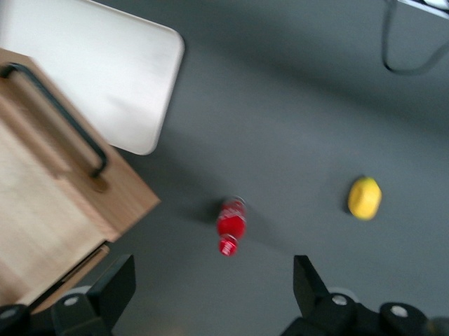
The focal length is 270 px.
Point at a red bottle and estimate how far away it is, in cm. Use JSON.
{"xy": [231, 223], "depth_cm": 47.8}
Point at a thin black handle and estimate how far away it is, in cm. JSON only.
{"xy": [95, 147], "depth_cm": 31.5}
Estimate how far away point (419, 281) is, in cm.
61.6
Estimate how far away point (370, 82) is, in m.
0.533
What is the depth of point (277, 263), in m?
0.633
